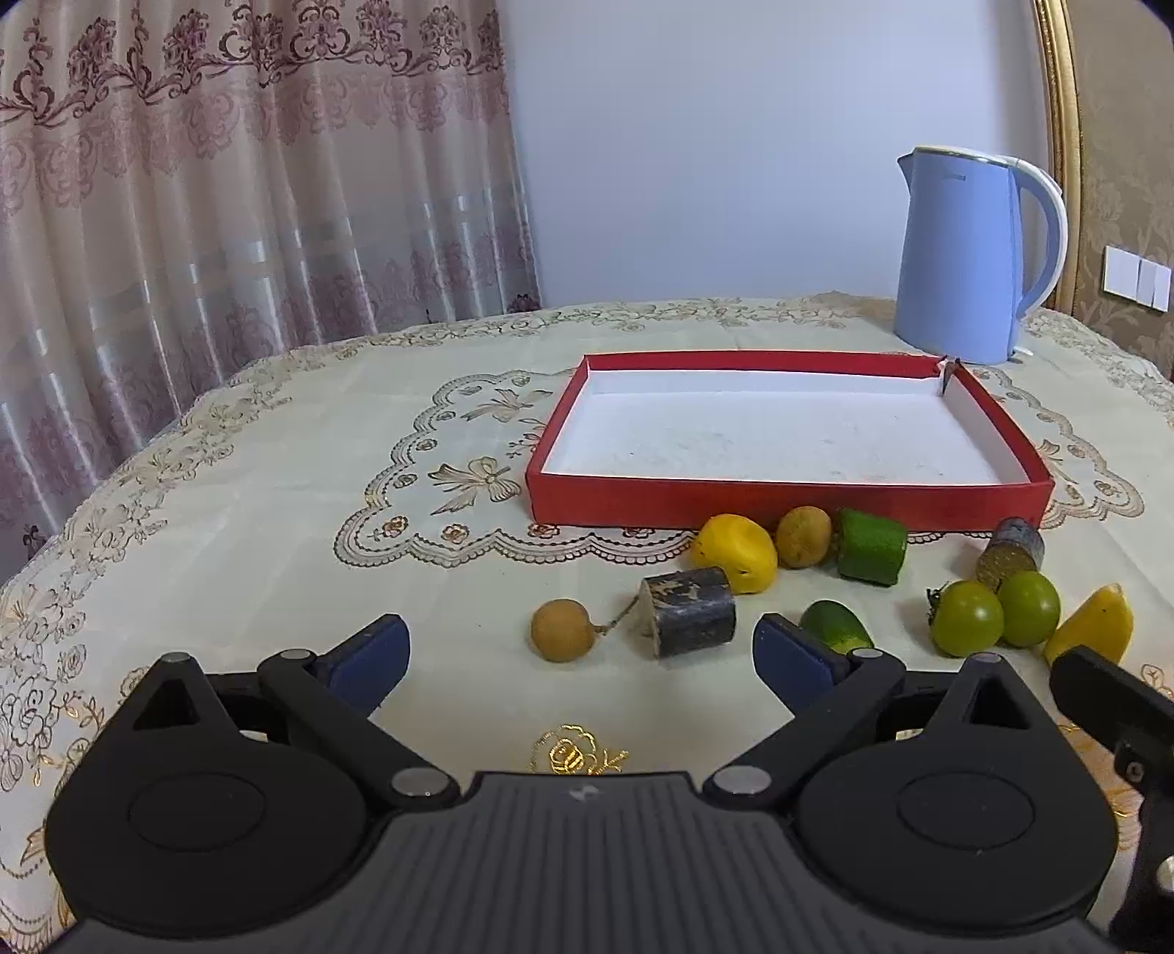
depth reading for the small brown ball at (560, 627) (cm) = 22.2
the small brown ball at (560, 627) grip opening (cm) = 2.6
